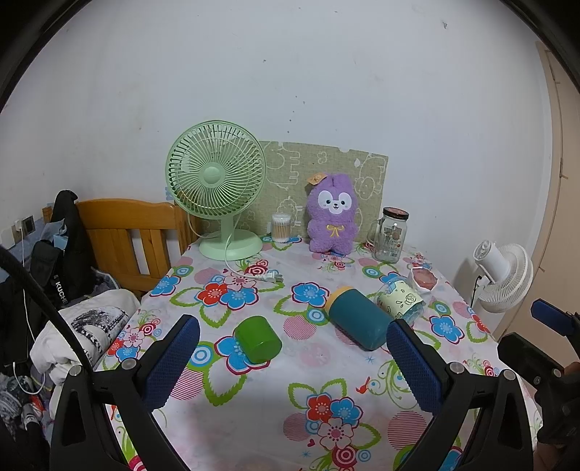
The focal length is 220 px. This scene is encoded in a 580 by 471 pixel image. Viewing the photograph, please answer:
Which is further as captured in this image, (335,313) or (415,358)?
(335,313)

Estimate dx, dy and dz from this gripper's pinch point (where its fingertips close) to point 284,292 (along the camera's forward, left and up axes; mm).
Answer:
(302, 15, -41)

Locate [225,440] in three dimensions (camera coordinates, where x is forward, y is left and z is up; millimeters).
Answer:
(170, 72, -203)

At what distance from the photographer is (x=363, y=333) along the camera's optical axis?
0.974ft

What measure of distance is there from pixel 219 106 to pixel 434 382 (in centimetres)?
69.7

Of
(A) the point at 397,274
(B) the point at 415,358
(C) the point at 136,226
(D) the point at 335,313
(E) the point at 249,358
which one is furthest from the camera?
(C) the point at 136,226

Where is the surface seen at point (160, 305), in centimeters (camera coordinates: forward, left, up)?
(35.5, 24.5, -9.8)

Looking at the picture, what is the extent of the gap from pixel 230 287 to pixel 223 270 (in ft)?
0.238

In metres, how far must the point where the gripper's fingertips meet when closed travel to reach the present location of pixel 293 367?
0.188

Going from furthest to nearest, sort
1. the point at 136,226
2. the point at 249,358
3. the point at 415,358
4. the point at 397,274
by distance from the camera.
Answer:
the point at 136,226 > the point at 397,274 > the point at 249,358 > the point at 415,358

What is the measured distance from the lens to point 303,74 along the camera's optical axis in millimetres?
475

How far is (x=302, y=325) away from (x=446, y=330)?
10.96 inches

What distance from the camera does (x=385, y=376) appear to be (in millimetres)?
258

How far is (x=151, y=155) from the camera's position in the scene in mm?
555

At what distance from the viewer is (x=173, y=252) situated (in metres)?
0.699

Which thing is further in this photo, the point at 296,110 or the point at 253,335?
the point at 296,110

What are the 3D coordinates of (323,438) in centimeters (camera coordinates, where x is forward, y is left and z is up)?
(18.0, -3.4, -20.4)

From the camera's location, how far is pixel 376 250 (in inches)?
22.79

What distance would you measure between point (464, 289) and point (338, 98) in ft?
3.118

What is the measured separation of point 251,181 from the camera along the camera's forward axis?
1.437ft

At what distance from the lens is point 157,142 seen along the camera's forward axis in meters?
0.538

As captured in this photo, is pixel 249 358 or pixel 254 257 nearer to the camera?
pixel 249 358

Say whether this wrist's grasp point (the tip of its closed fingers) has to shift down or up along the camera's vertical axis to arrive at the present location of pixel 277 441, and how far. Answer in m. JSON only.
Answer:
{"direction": "down", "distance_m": 0.168}

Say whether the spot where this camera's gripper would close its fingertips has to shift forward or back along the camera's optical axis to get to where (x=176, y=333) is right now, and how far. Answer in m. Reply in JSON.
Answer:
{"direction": "back", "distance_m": 0.044}

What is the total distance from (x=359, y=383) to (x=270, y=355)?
127mm

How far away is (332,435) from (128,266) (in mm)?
879

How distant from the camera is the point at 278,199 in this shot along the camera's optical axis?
64.3 centimetres
